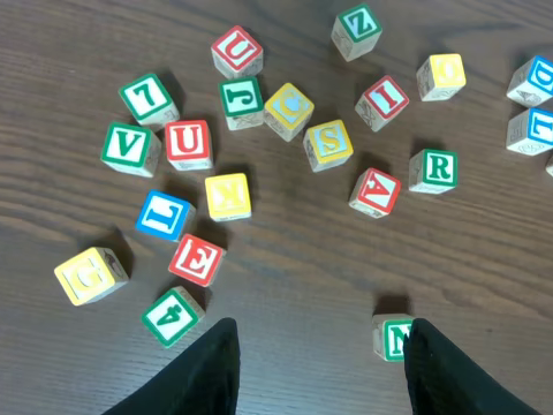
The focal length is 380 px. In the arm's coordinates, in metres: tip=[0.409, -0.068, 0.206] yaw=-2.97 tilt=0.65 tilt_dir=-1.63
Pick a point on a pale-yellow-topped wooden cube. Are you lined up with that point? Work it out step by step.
Pale-yellow-topped wooden cube: at (440, 74)
Spot straight below the gripper: (271, 295)
Offset right in the image ~ 0.136 m
Offset up in the image ~ 0.186 m
Image right, in the arm's axes = (cos(yaw), sin(yaw)) = (cos(-2.97), sin(-2.97)) = (-0.985, -0.171)
Image up, in the arm's axes = (-sin(yaw), cos(yaw)) = (0.171, -0.985)
Move = offset right * image right + offset up * image up = 0.136 * (-0.985, -0.171) + 0.186 * (0.171, -0.985) = (-0.102, -0.206) m
New position = tip + move = (0.409, -0.068) + (-0.102, -0.206) = (0.307, -0.274) m
Distance to move = sqrt((-0.102)**2 + (-0.206)**2) = 0.230 m
Lined up (within 0.02 m)? 0.230 >= 0.02, so no
